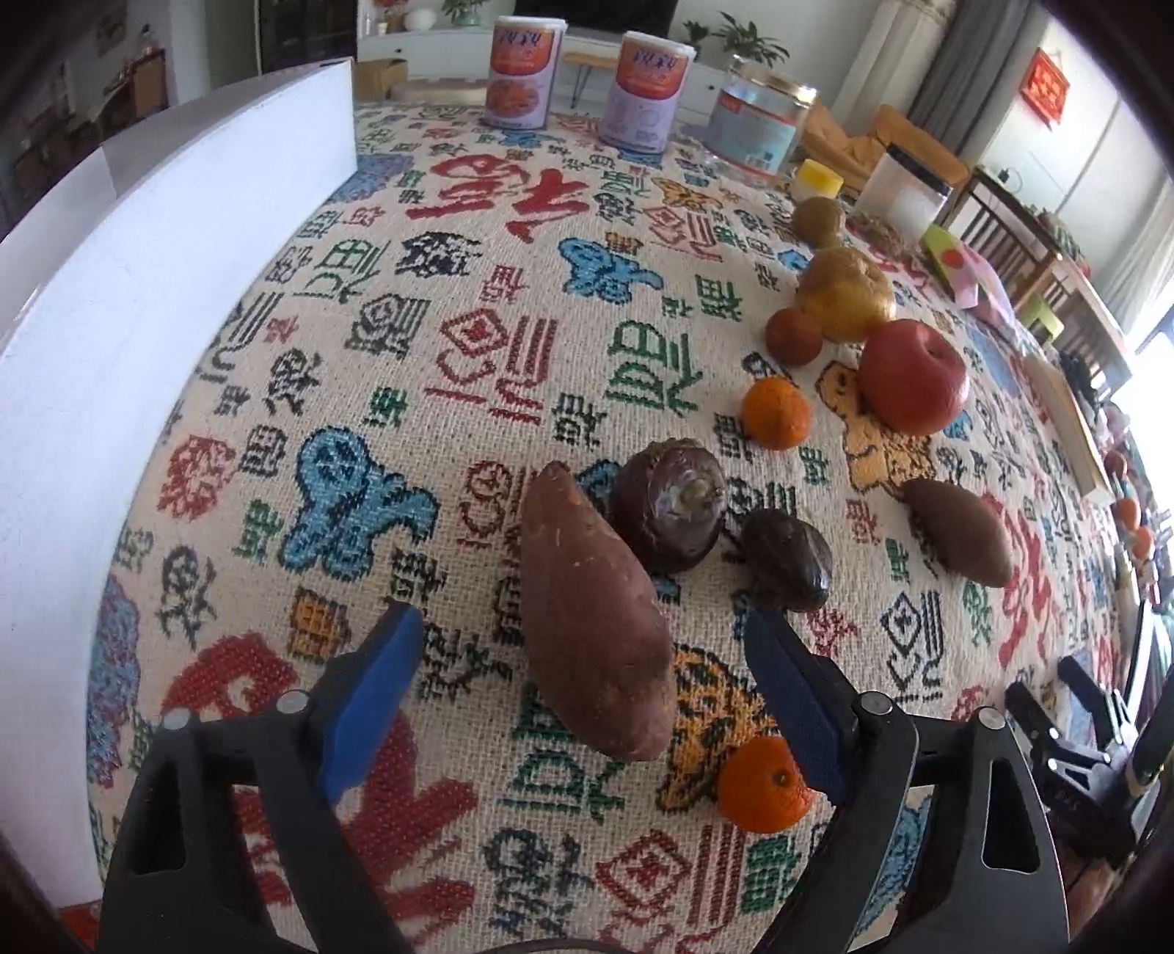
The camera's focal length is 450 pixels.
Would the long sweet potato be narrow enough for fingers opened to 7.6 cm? yes
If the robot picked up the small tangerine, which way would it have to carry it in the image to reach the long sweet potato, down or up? up
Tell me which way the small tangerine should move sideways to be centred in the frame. left
